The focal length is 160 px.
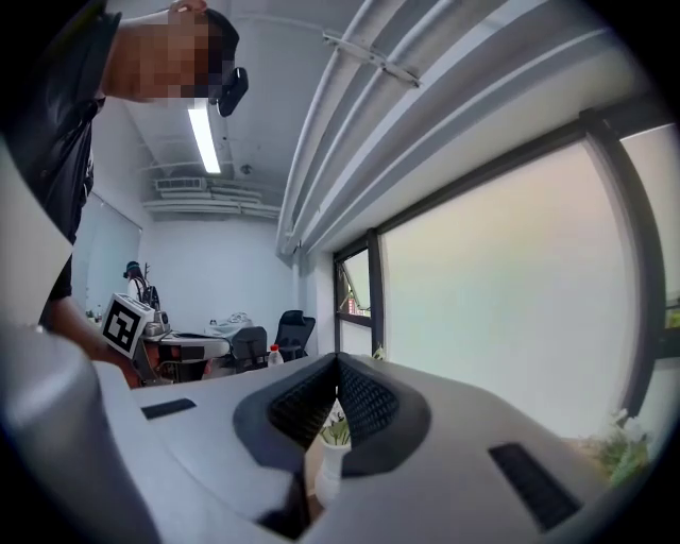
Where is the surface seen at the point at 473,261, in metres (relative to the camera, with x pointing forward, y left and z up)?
(0.720, -0.729, 0.063)

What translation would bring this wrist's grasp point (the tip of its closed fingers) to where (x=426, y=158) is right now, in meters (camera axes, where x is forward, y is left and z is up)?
(0.508, -0.426, 0.602)

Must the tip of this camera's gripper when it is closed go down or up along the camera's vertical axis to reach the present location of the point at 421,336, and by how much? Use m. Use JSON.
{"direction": "down", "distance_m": 0.387}

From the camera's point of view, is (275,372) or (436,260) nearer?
(275,372)

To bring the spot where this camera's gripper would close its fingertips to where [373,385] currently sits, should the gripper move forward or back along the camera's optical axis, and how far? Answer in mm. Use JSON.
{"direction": "back", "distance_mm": 35}

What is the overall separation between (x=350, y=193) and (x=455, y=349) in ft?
4.449

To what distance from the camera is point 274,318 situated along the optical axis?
2.745 meters

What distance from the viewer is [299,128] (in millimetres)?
1567

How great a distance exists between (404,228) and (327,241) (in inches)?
35.83

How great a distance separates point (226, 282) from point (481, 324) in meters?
3.292

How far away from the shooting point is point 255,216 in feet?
9.385

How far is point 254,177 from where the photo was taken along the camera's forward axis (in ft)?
7.746

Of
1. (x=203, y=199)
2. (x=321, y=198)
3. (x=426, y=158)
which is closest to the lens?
(x=426, y=158)

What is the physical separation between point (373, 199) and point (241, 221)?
108.80 inches

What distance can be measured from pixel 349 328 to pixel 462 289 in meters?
1.424

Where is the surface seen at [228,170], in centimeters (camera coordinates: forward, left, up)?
(207.6, 180.8, 170.2)

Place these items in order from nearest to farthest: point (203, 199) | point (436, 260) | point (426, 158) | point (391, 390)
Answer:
1. point (391, 390)
2. point (426, 158)
3. point (436, 260)
4. point (203, 199)

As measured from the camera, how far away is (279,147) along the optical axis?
72.35 inches

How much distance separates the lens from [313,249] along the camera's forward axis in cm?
239.6

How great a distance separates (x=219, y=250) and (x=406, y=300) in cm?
307.3

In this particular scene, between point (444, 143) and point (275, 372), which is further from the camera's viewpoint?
point (444, 143)

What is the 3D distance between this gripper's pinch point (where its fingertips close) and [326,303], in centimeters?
209.0

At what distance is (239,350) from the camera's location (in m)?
1.465

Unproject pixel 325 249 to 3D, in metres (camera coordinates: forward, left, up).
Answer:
(2.104, 0.173, 0.324)

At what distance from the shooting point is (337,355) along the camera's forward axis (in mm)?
104

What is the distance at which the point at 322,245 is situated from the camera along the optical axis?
203.0cm

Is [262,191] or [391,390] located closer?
[391,390]
